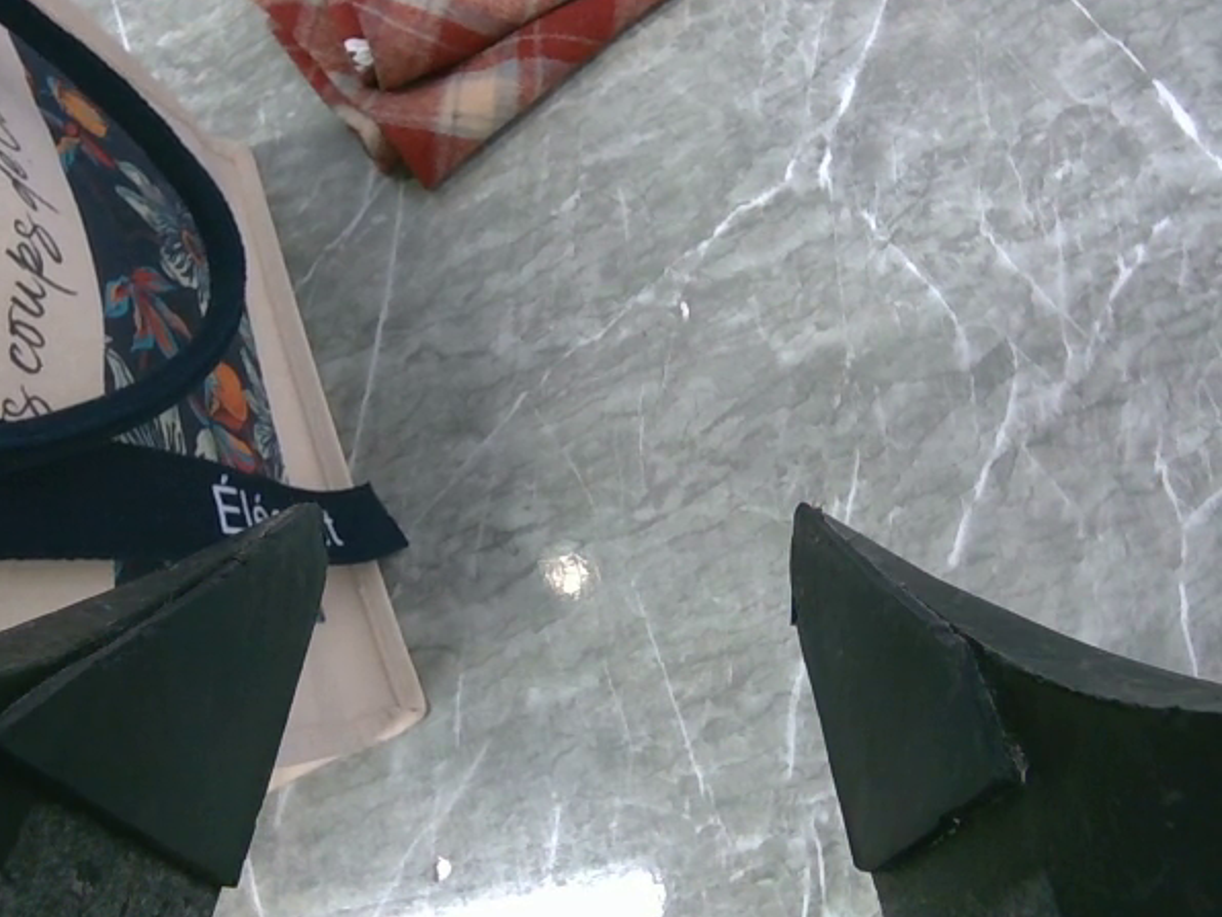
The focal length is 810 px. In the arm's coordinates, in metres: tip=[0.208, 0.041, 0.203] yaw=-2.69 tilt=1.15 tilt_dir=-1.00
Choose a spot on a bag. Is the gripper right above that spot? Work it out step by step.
Bag: pixel (103, 351)
Spot straight below the gripper: (702, 591)
Error right in the picture ~ -0.170 m
Error up in the picture ~ 0.069 m
Picture right, in the arm's axes = (cos(yaw), sin(yaw)) = (cos(-2.69), sin(-2.69)) = (-0.900, -0.436)
Picture up, in the arm's axes = (-sin(yaw), cos(yaw)) = (0.436, -0.900)
Move = error right * picture right + error up * picture up = -0.170 * (-0.900, -0.436) + 0.069 * (0.436, -0.900) = (0.183, 0.012) m
Goal = tip + move = (0.208, 0.041) + (0.183, 0.012) = (0.391, 0.053) m
Length of the move = sqrt(0.183**2 + 0.012**2) = 0.183 m
Lined up (within 0.02 m)? 0.183 >= 0.02, so no
